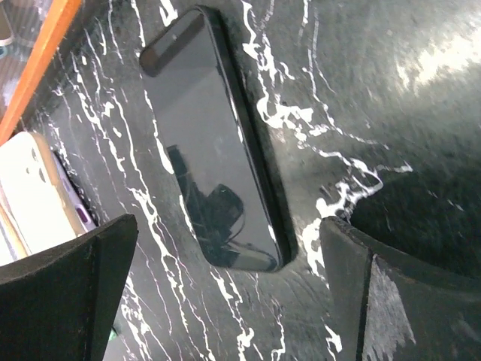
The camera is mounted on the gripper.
Query: How far laterally do the gripper fingers have to travel to be aligned with the beige case seen at 36,213? A rough figure will do.
Result: 16 cm to the left
Query: Check whether the black phone seen at 204,125 sits less than 3 cm away from the jaw tips.
Result: no
Query: How far from the camera would you say the beige case seen at 36,213 is? A rough figure will do.
Result: about 26 cm
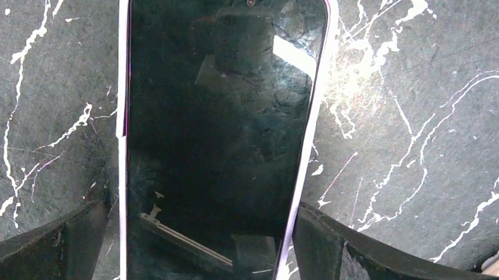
Query: Check whether the phone seen at 225,45 sits less than 4 cm away from the jaw tips.
Result: no
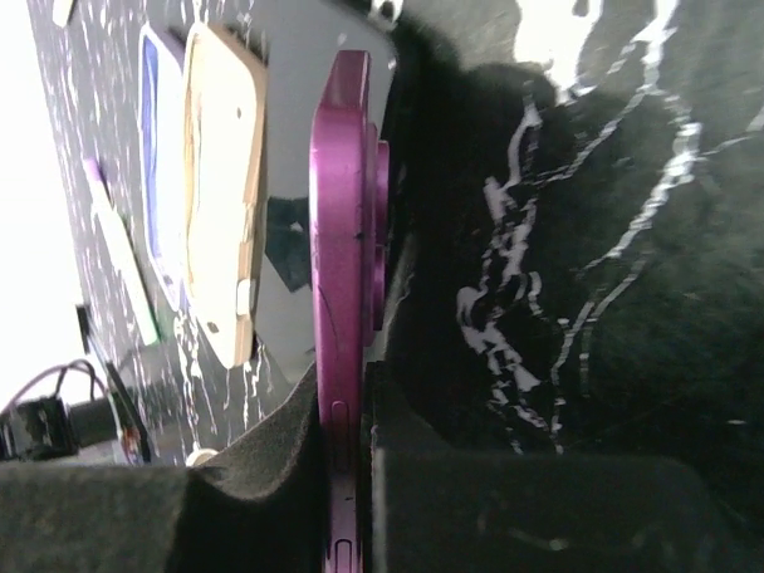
Query: Check whether the beige phone case seen at 224,68 sits less than 30 cm away from the jaw tips.
Result: yes
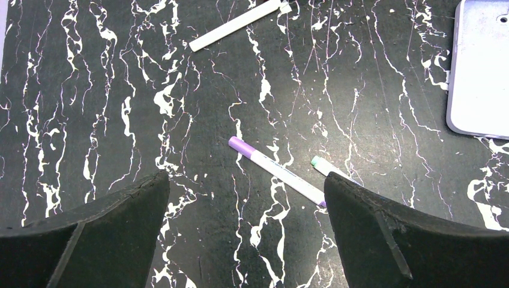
Query: Check whether the purple-capped marker seen at 292,180 sits less than 30 cm away from the jaw tips.
Result: yes
